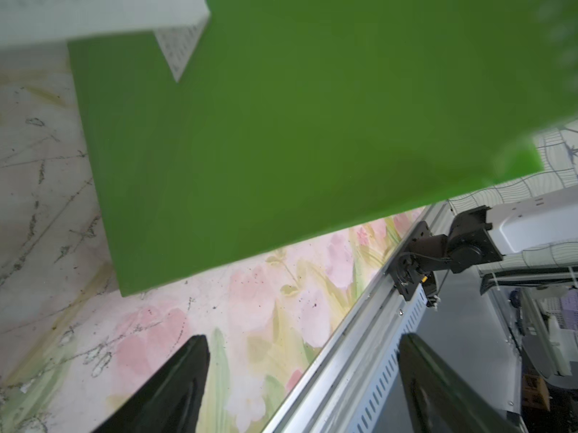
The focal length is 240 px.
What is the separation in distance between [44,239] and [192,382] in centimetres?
18.1

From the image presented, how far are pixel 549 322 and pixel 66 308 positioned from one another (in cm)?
154.4

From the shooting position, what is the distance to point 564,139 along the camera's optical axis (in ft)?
1.59

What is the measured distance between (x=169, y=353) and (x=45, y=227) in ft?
0.43

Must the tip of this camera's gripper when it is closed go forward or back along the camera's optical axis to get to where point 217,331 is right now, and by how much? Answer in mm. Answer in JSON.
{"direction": "forward", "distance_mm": 147}

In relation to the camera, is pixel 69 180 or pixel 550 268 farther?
pixel 550 268

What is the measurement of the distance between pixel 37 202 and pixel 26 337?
8.8 centimetres

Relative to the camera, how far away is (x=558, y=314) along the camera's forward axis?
103.3 cm

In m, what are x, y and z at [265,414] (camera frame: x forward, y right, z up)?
(0.253, -0.023, -0.188)

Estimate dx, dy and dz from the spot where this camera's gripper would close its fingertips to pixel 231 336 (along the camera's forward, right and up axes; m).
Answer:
(0.154, -0.063, -0.064)

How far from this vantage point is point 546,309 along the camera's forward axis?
3.323ft

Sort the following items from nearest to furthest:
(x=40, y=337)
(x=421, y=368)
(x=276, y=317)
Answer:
(x=421, y=368) < (x=40, y=337) < (x=276, y=317)

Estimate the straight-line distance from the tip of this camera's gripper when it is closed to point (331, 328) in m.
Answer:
0.26

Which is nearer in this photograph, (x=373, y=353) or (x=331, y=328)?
(x=331, y=328)

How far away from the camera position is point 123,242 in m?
0.18

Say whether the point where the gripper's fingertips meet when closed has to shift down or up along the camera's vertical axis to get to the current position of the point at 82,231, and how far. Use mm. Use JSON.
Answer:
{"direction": "up", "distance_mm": 38}

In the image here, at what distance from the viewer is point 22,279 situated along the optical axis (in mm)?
179

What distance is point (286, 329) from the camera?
0.948ft

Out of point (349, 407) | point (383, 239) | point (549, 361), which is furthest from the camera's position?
point (549, 361)

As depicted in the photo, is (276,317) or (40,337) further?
(276,317)

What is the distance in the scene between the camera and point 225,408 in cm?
23.2

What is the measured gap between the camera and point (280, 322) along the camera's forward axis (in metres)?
0.29

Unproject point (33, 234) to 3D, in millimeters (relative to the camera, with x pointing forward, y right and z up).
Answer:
(186, -182, -12)

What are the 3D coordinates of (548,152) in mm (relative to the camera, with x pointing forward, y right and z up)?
(509, 587, 135)

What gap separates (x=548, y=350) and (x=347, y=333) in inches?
47.13

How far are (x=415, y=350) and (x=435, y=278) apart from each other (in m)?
0.52

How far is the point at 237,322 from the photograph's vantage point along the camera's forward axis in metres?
0.26
